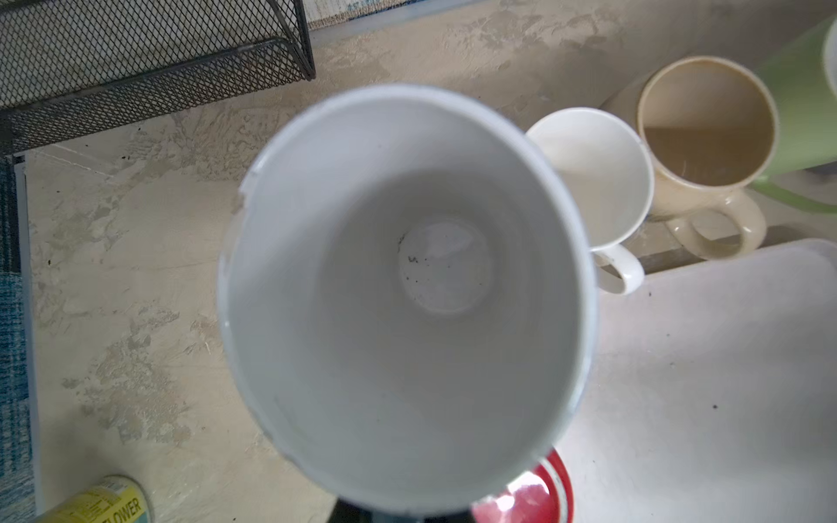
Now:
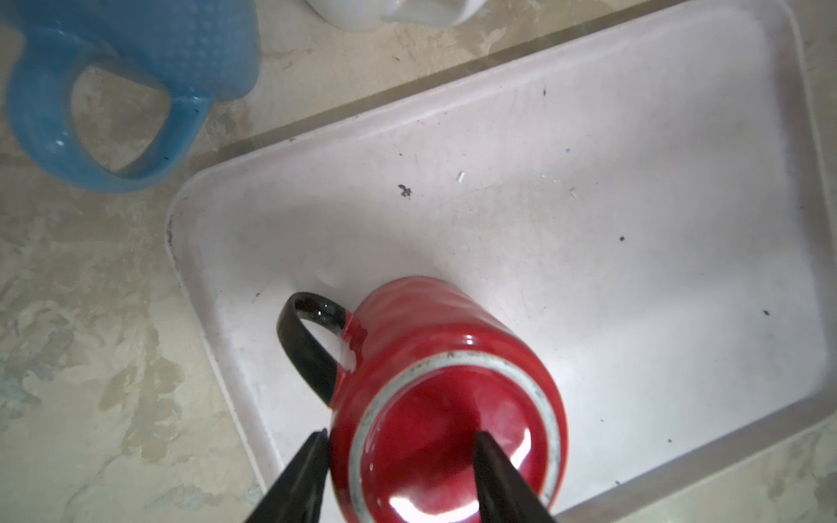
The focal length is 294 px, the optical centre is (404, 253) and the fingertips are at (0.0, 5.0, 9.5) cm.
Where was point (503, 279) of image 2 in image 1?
[616, 422]
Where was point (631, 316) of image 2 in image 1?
[723, 471]
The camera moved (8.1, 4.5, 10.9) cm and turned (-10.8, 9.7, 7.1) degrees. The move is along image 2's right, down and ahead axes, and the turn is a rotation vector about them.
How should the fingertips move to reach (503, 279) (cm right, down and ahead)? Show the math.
Match in image 1: (616, 422)
Lens distortion: small
With the camera's turn undone = (616, 422) rotated by (10.8, -9.7, -7.1) degrees = (549, 323)
Shift in x = 549 - 503 = 46 px
Pixels from centre = 549 - 404 = 145 px
Depth = (focal length * move right - pixels from centre * move ahead) / shift = (294 * 8.1 - 145 * 10.9) / 46 = (2381.4 - 1580.5) / 46 = 800.9 / 46 = 17.4 cm
Right of the camera = (x - centre x) * depth / focal length = (503 - 404) * 17.4 / 294 = 5.9 cm
Down from the camera = (y - centre y) * depth / focal length = (279 - 253) * 17.4 / 294 = 1.5 cm
From the fingertips = (right, down, depth) - fingertips = (5.9, 1.5, 17.4) - (0.0, 5.0, 9.5) = (5.9, -3.5, 7.9) cm
Would closing now pinch that exact spot? no
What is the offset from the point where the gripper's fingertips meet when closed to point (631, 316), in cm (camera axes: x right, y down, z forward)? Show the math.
Match in image 1: (723, 471)
Lens distortion: small, but non-square pixels can throw off triangulation
Depth: about 18.0 cm
Right of the camera: about 14.0 cm
Down from the camera: about 3.6 cm
From the fingertips = (right, down, depth) - fingertips = (14.0, 3.6, 18.0) - (0.0, 5.0, 9.5) = (14.0, -1.4, 8.5) cm
Would closing now pinch that exact spot? no
